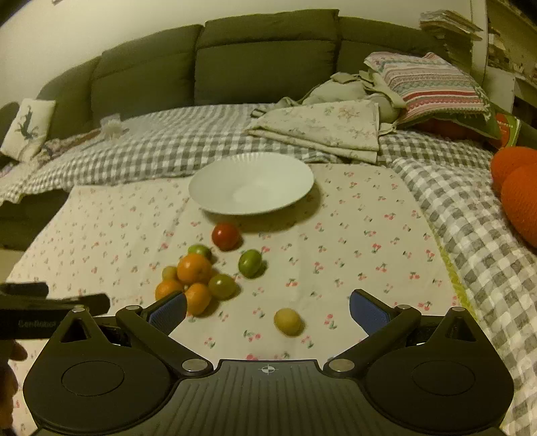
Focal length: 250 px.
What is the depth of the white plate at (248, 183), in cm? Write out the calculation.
Actual span ≈ 21.0 cm
Opposite edges: (189, 190), (313, 177)
Apparent span = √((313 - 189)² + (190 - 177)²) = 125 px
Depth = focal length × actual span / apparent span = 250 × 21.0 / 125 = 42.0 cm
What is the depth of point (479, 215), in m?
0.265
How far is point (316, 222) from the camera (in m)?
0.375
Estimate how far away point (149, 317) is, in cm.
8.5
